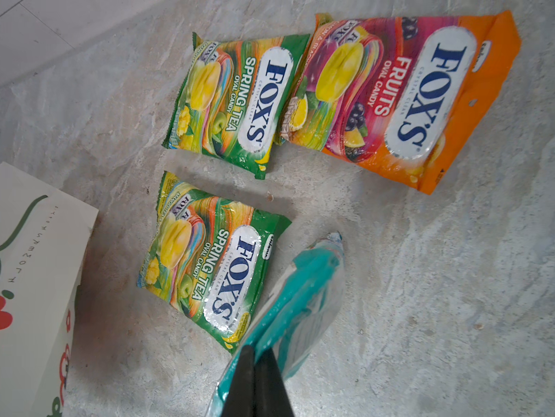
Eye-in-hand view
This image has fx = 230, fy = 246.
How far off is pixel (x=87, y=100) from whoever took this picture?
0.380 m, roughly.

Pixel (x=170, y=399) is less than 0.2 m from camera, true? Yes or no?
No

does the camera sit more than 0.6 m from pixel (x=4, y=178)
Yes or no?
No

